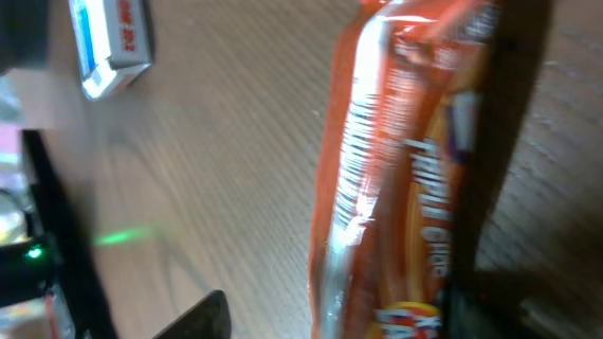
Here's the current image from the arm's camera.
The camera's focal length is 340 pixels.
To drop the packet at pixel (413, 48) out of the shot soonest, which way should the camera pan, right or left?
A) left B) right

A

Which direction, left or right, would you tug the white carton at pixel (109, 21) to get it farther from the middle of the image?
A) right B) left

B

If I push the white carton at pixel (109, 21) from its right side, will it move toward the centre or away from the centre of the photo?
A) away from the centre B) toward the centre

A

